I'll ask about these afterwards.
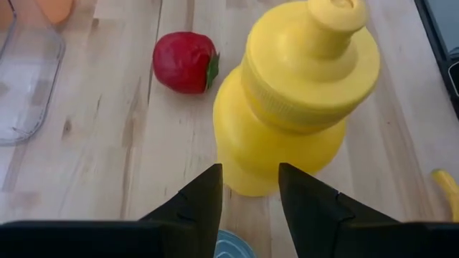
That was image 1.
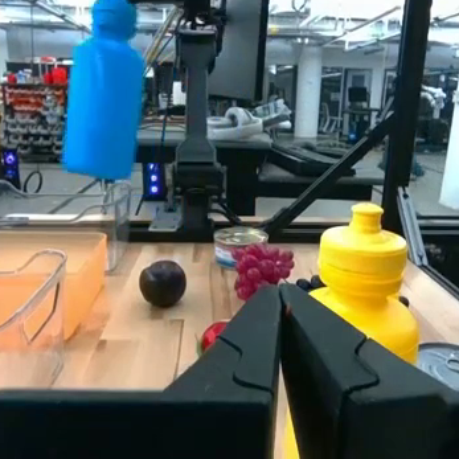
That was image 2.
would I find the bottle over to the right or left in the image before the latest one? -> Right
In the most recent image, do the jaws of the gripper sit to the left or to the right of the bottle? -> Right
